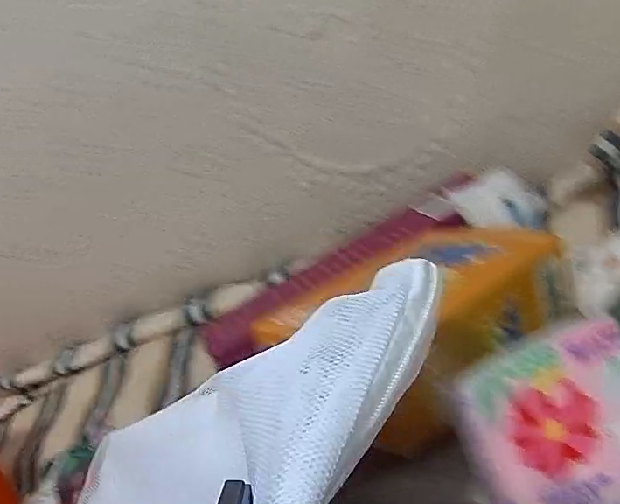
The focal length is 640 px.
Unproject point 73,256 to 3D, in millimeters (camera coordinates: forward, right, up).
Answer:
(440, -166, -1)

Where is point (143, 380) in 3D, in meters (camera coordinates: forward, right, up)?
(0.404, -0.107, -0.081)

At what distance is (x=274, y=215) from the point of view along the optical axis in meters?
0.409

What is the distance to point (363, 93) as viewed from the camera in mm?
377

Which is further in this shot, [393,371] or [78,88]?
[78,88]

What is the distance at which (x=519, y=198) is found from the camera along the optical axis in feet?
1.048

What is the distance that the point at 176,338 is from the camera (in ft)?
1.380

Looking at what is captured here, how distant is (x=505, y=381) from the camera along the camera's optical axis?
174 millimetres

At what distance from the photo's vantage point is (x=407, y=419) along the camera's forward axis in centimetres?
22.9

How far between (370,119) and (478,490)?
0.236 m

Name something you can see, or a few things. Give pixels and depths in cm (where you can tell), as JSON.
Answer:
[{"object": "pink flowered tissue pack", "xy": [570, 438], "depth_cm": 16.5}, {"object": "white mesh pouch", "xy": [316, 403]}]

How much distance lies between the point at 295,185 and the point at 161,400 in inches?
6.07

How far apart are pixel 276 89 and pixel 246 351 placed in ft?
0.540

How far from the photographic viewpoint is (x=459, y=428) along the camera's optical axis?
18.2 centimetres

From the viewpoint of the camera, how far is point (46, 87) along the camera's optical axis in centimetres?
40.9

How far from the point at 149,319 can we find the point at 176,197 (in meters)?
0.090

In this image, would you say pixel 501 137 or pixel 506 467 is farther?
pixel 501 137

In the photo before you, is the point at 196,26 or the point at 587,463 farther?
the point at 196,26
